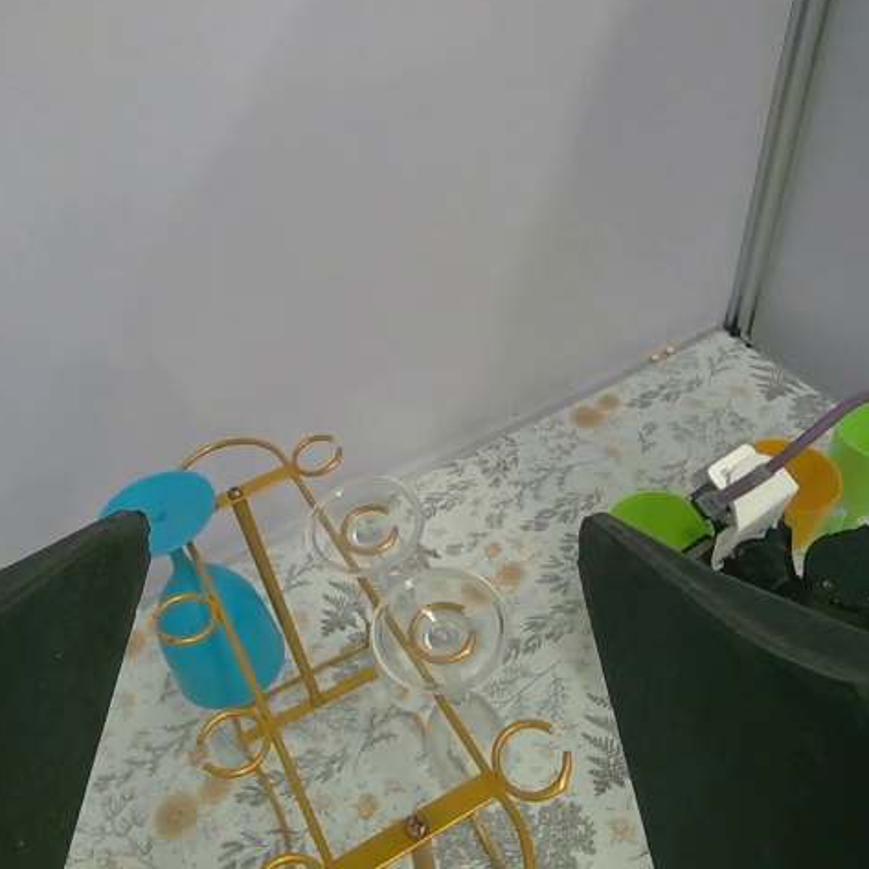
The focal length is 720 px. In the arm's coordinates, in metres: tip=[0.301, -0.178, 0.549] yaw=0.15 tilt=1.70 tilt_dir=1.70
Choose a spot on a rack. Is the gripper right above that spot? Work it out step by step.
Rack: pixel (423, 833)
Going straight down, the gripper lands: below the image
Gap right in the image ≈ -0.003 m
Gap up in the image ≈ 0.008 m
Image right, in the arm's axes = (cos(yaw), sin(yaw)) = (cos(0.15), sin(0.15)) = (0.989, 0.149)
Image up, in the arm's axes = (-sin(yaw), cos(yaw)) = (-0.149, 0.989)
Move = gap right · image right + gap up · image up = -0.003 · (0.989, 0.149) + 0.008 · (-0.149, 0.989) = (-0.004, 0.007) m
New position = tip + move = (0.301, -0.178) + (-0.004, 0.007) = (0.297, -0.171) m
Distance to move = √((-0.004)² + 0.007²) = 0.008 m
Lined up (within 0.02 m)? 0.008 < 0.02, so yes
